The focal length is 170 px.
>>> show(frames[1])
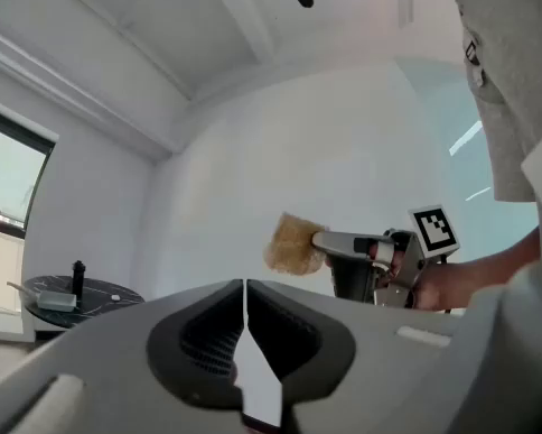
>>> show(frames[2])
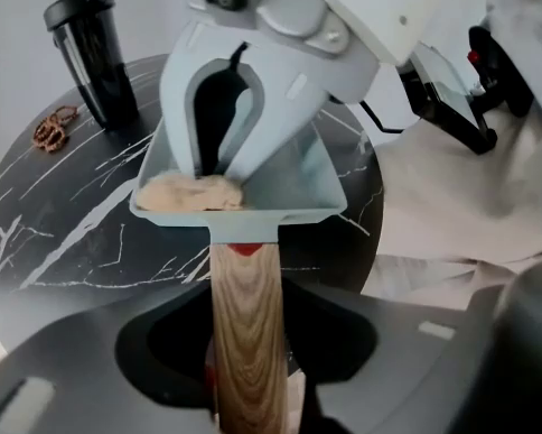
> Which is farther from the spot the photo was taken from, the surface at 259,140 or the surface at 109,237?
The surface at 109,237.
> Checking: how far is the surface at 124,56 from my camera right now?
35.2 cm.
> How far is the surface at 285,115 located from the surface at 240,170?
4.3 cm.
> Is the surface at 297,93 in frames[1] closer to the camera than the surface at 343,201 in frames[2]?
No.
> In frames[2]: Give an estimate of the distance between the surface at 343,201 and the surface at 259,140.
8.1 cm.
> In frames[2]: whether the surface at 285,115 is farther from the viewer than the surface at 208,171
No.
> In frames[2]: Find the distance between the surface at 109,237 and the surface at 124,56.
85.8 cm.
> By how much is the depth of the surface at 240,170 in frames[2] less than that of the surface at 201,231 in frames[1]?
103.0 cm.
